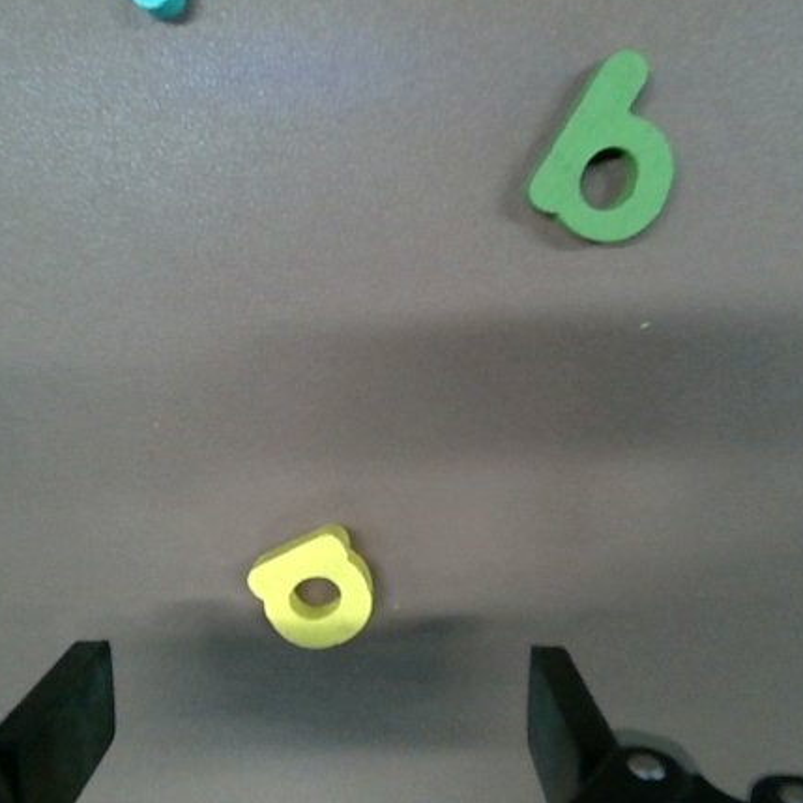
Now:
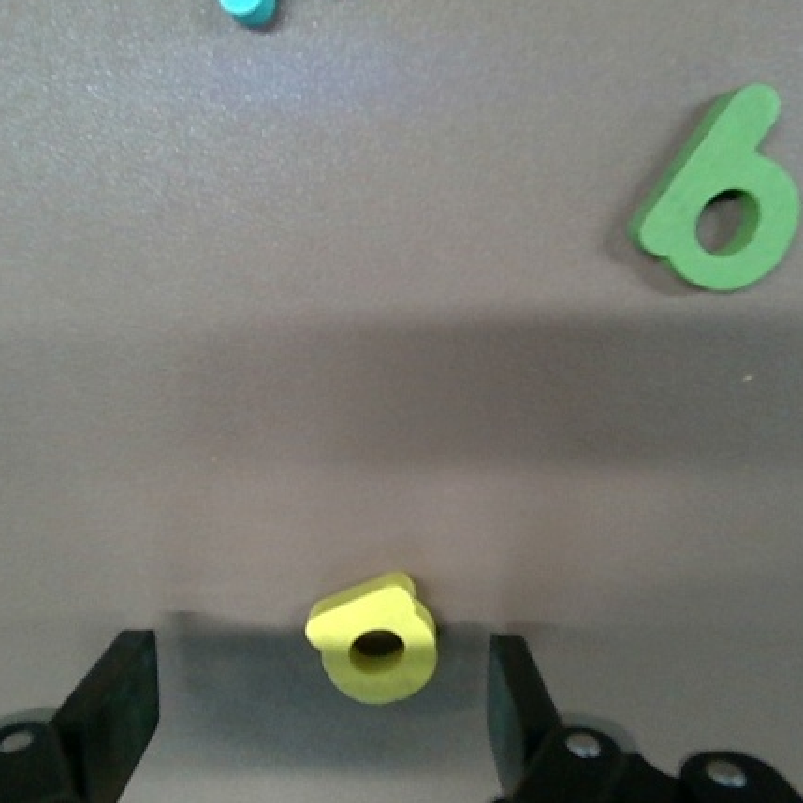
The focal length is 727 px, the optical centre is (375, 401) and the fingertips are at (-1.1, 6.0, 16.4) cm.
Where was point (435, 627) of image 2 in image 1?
[370, 575]
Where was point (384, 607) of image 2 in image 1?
[319, 556]
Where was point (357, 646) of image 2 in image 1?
[296, 594]
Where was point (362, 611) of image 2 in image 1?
[298, 560]
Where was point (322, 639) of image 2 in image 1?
[264, 588]
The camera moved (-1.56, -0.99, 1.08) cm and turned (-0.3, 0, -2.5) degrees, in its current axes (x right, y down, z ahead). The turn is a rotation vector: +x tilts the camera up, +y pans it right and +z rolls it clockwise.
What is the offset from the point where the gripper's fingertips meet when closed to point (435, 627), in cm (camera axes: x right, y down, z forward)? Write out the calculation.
In image 1: (370, 575)
Lens distortion: small
Without the rotation = (370, 575) rotated by (0.3, 0, 2.5) degrees = (363, 571)
Parallax in x = 363 - 435 = -72 px
Pixels from centre = 363 - 375 = -12 px
Depth = (focal length · move right - pixels from centre · move ahead) / parallax = (727 · (-1.56) - (-12) · 1.08) / (-72) = (-1134.12 - (-12.96)) / (-72) = -1121.16 / (-72) = 15.6 cm
Right of the camera = (x - centre x) · depth / focal length = (435 - 375) · 15.6 / 727 = 1.3 cm
Down from the camera = (y - centre y) · depth / focal length = (627 - 401) · 15.6 / 727 = 4.8 cm
Offset = (right, down, depth) - fingertips = (1.3, 4.8, 15.6) - (-1.1, 6.0, 16.4) = (2.4, -1.2, -0.8) cm
Is that point where the fingertips would close? maybe
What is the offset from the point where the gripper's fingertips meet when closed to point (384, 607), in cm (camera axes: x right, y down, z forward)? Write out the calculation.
In image 1: (319, 556)
Lens distortion: small
Without the rotation = (319, 556) rotated by (0.3, 0, 2.5) degrees = (312, 549)
Parallax in x = 312 - 384 = -72 px
Pixels from centre = 312 - 375 = -63 px
Depth = (focal length · move right - pixels from centre · move ahead) / parallax = (727 · (-1.56) - (-63) · 1.08) / (-72) = (-1134.12 - (-68.04)) / (-72) = -1066.08 / (-72) = 14.8 cm
Right of the camera = (x - centre x) · depth / focal length = (384 - 375) · 14.8 / 727 = 0.2 cm
Down from the camera = (y - centre y) · depth / focal length = (607 - 401) · 14.8 / 727 = 4.2 cm
Offset = (right, down, depth) - fingertips = (0.2, 4.2, 14.8) - (-1.1, 6.0, 16.4) = (1.3, -1.8, -1.6) cm
Is that point where the fingertips would close? no
